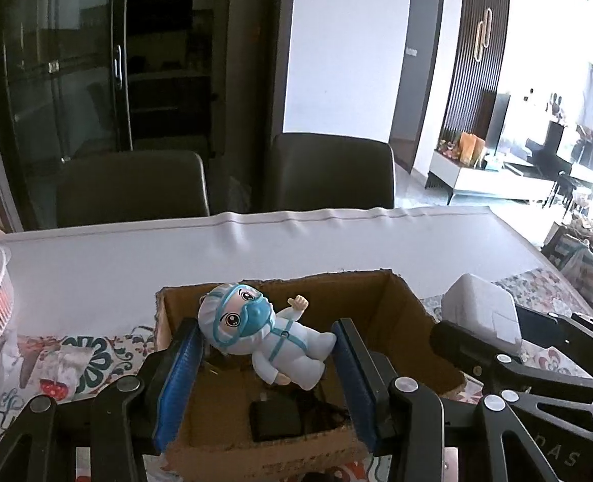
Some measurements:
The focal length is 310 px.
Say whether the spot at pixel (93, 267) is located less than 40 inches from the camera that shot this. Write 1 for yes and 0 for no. 1
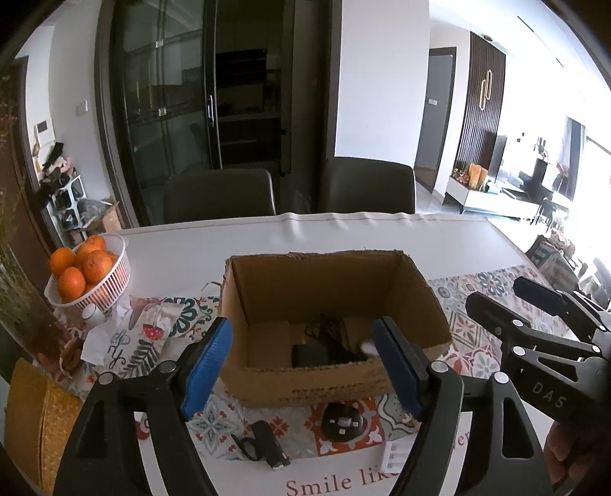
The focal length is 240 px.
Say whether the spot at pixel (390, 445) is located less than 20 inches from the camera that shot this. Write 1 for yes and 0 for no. 1
